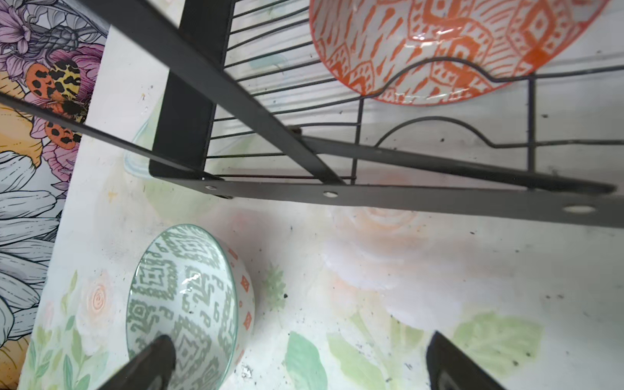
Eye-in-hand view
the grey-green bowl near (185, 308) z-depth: 22.3 cm
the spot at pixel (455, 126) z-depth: 17.2 cm
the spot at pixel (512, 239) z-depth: 14.9 cm
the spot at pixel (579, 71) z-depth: 14.9 cm
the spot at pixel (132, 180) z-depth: 33.6 cm
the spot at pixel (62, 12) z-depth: 45.8 cm
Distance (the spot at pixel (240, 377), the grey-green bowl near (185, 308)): 7.3 cm
